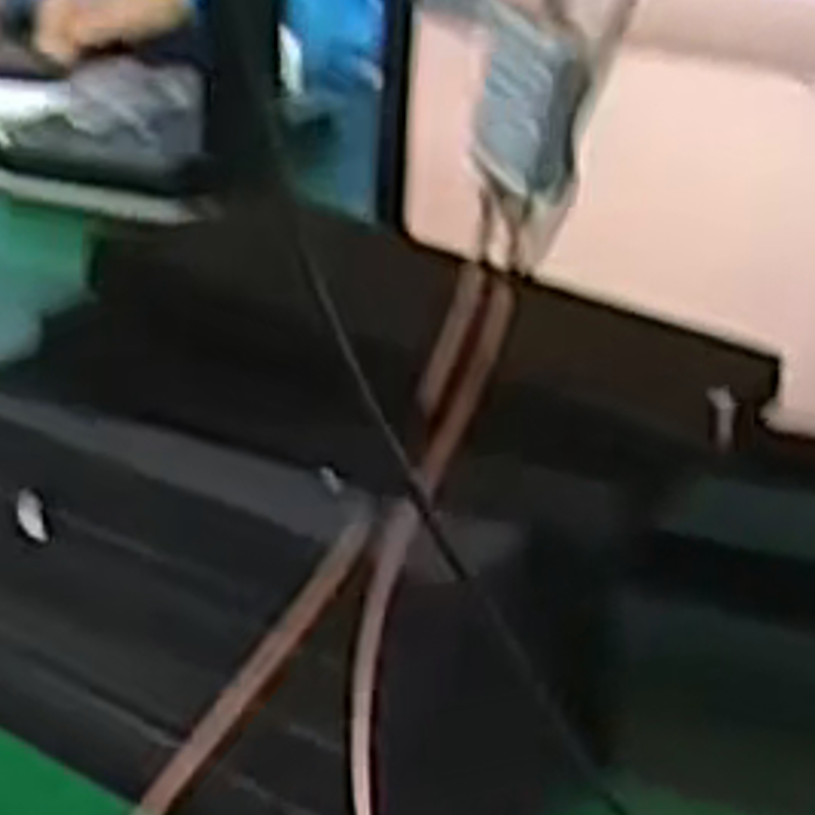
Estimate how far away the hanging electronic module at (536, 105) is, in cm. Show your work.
Endpoints: (542, 20), (510, 197)
Real size ≈ 4.7 cm
Apparent size = √((542 − 510)² + (197 − 20)²) = 180 px
Focal length ≈ 1850 px
Distance from the camera = focal length × real size / apparent size = 1850 × 4.7 / 180 = 48.3 cm
